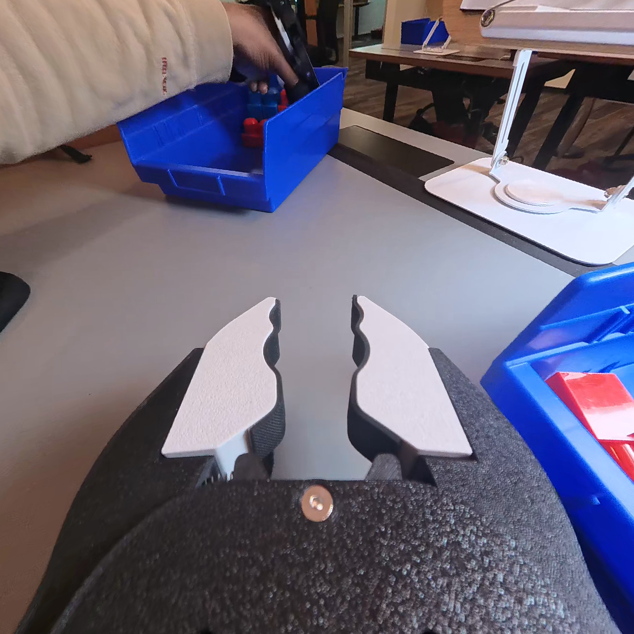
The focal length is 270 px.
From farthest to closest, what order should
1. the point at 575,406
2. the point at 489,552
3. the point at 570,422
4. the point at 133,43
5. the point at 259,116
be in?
the point at 259,116, the point at 133,43, the point at 575,406, the point at 570,422, the point at 489,552

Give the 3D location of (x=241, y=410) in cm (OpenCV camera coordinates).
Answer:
(-2.0, 2.5, 7.2)

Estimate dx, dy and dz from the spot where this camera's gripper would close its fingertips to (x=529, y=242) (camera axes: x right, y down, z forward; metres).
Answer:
(0.230, -0.073, 0.143)

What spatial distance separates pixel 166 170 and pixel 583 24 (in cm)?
41.8

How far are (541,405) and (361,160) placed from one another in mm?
443

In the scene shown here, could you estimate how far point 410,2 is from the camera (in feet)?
12.173

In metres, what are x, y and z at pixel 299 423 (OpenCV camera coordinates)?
(-0.012, 0.071, 0.178)

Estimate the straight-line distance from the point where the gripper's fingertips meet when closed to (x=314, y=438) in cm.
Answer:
9.1

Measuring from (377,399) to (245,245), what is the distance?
27.5 centimetres

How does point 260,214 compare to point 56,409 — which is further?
point 260,214

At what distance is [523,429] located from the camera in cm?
13.8

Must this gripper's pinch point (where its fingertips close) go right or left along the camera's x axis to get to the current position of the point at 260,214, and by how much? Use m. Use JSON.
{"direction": "left", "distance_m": 0.075}

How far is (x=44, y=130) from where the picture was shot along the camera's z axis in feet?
0.825

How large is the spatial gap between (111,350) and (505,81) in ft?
6.409

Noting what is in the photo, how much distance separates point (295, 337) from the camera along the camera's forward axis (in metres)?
0.223

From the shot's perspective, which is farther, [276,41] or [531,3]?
[276,41]

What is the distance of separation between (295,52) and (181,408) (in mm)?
443

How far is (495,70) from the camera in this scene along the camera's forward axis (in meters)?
1.203

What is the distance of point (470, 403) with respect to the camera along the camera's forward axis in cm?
7.3

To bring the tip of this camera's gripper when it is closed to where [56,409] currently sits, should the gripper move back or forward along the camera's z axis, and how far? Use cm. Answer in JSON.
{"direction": "forward", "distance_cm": 4.8}

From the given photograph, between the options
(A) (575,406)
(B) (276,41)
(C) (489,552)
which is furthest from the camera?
(B) (276,41)

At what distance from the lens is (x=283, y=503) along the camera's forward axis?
0.162ft

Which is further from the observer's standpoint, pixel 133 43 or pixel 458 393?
pixel 133 43

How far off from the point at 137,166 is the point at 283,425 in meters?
0.421

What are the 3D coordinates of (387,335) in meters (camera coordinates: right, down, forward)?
(0.026, 0.007, 0.100)

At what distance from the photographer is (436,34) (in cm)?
159.3

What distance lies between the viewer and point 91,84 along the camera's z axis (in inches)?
9.95
